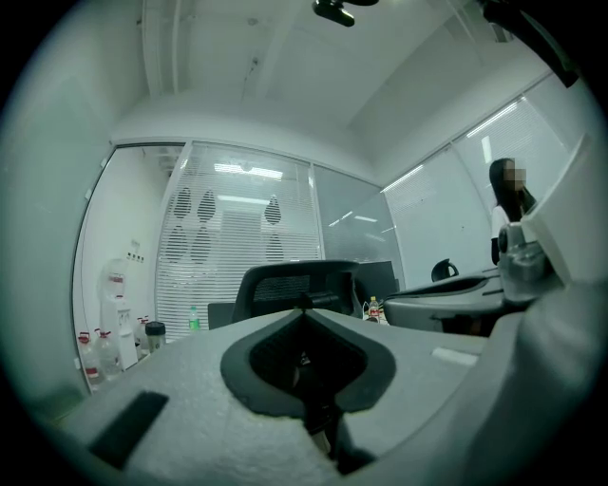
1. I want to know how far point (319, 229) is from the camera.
Approximately 129.9 cm.
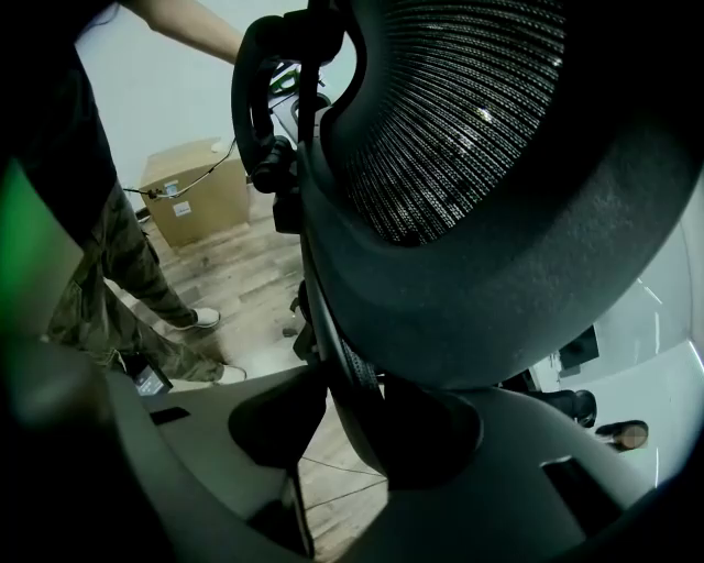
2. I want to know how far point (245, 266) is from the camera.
Approximately 105.5 cm.
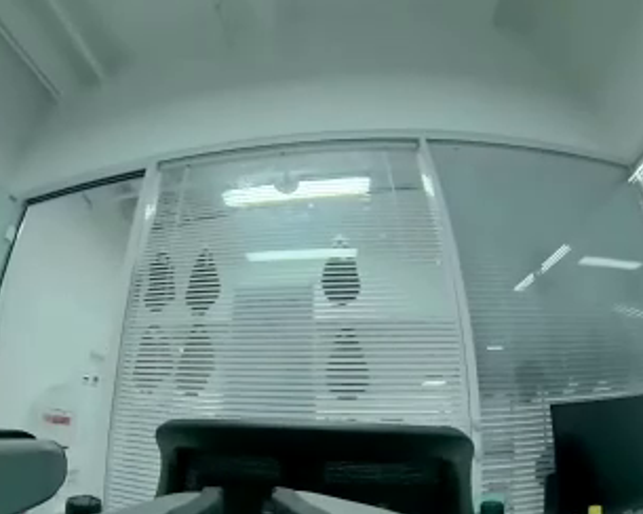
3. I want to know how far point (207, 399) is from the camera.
Approximately 97.2 cm.
